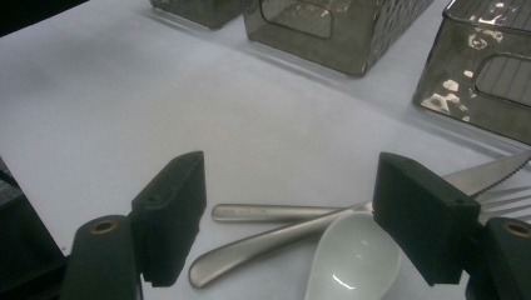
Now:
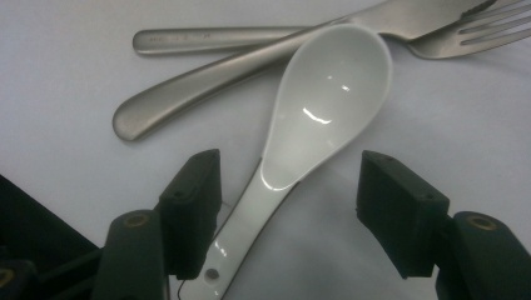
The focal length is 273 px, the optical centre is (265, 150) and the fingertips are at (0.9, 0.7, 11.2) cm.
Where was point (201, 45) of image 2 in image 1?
[259, 217]
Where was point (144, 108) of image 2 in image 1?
[213, 262]
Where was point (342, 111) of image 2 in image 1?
[364, 280]
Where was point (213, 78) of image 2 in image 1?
[266, 242]
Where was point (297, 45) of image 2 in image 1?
[328, 222]
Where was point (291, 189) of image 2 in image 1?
out of view
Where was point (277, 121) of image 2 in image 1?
[313, 283]
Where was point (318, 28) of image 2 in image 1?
[344, 210]
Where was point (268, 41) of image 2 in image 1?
[308, 217]
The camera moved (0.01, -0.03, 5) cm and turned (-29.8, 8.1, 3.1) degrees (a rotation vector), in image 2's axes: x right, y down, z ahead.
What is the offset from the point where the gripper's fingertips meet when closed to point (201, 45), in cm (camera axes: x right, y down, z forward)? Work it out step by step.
Same point in image 1: (259, 217)
Lens distortion: small
With the camera's turn undone = (259, 217) rotated by (29.8, -8.1, -3.1) degrees = (219, 73)
Shift in y = 73 − 45 = 28 px
Pixels from centre = 73 − 150 = -77 px
Depth = (focal length × move down − pixels from centre × move ahead) ÷ shift = (273 × (-0.03) − (-77) × 5) ÷ 28 = (-8.19 − (-385)) ÷ 28 = 376.81 ÷ 28 = 13.5 cm
Right of the camera = (x − centre x) × depth ÷ focal length = (201 − 265) × 13.5 ÷ 273 = -3.2 cm
Down from the camera = (y − centre y) × depth ÷ focal length = (45 − 150) × 13.5 ÷ 273 = -5.2 cm
From the fingertips = (right, down, depth) − fingertips = (-3.2, -5.2, 13.5) − (0.9, 0.7, 11.2) = (-4.1, -5.9, 2.3) cm
Between the fingers? no
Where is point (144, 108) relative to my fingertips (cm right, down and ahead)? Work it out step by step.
Same point in image 1: (213, 262)
Lens distortion: small
With the camera's turn undone = (213, 262) rotated by (29.8, -8.1, -3.1) degrees = (178, 119)
Shift in x = 178 − 144 = 34 px
Pixels from centre = 178 − 265 = -87 px
Depth = (focal length × move right − pixels from centre × move ahead) ÷ shift = (273 × 0.01 − (-87) × 5) ÷ 34 = (2.73 − (-435)) ÷ 34 = 437.73 ÷ 34 = 12.9 cm
Right of the camera = (x − centre x) × depth ÷ focal length = (144 − 265) × 12.9 ÷ 273 = -5.7 cm
Down from the camera = (y − centre y) × depth ÷ focal length = (108 − 150) × 12.9 ÷ 273 = -2.0 cm
From the fingertips = (right, down, depth) − fingertips = (-5.7, -2.0, 12.9) − (0.9, 0.7, 11.2) = (-6.6, -2.7, 1.7) cm
Between the fingers? no
